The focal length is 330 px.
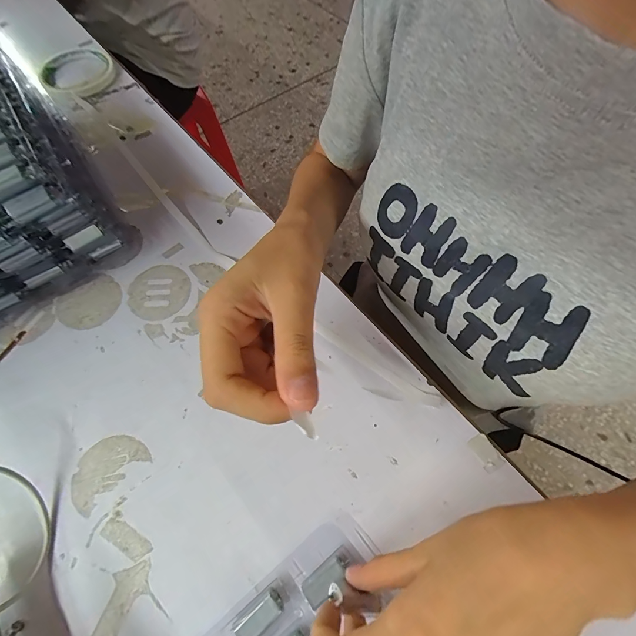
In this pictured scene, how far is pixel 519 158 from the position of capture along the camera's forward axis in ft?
0.537

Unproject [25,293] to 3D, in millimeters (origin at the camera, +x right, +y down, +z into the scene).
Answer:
(-239, -20, 274)

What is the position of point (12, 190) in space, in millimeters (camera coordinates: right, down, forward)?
(-199, -83, 218)

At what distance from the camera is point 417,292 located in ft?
0.803

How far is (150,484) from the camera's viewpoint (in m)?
0.235

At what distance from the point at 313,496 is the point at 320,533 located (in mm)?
22

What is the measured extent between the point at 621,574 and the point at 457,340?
0.137m

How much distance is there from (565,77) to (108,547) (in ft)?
1.170

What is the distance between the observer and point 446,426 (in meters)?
0.251

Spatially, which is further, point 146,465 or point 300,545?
point 146,465

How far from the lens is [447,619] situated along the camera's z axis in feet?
0.453

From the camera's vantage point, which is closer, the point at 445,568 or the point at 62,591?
the point at 445,568

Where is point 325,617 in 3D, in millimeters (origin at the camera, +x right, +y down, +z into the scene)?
(4, 153, 171)

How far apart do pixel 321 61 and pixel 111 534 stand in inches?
78.32

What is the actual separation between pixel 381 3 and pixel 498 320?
0.685 ft

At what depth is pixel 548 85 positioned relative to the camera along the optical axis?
0.145m

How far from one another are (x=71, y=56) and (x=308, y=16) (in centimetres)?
183.5

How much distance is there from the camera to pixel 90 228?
0.271 m

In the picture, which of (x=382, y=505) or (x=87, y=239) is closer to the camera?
(x=382, y=505)

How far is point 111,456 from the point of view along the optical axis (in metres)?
0.243

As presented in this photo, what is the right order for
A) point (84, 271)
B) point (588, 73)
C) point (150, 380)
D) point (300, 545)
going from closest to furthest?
point (588, 73) → point (300, 545) → point (150, 380) → point (84, 271)

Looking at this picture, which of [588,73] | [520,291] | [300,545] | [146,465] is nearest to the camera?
[588,73]

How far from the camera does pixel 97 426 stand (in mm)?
250
